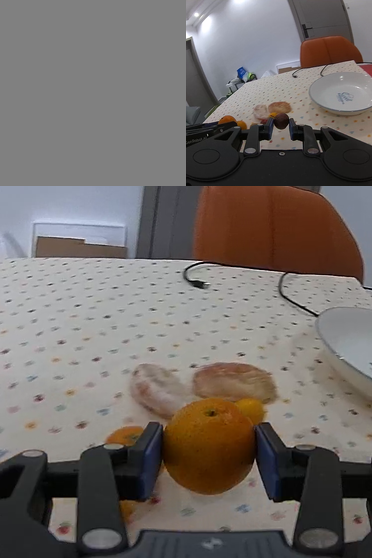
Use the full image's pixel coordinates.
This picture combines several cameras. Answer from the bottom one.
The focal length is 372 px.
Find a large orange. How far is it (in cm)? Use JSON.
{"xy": [209, 446], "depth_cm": 13.0}
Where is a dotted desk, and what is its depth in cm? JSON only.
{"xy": [41, 329], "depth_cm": 35.2}
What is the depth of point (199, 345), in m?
0.376
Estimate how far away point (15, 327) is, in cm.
34.7
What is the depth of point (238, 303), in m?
0.493
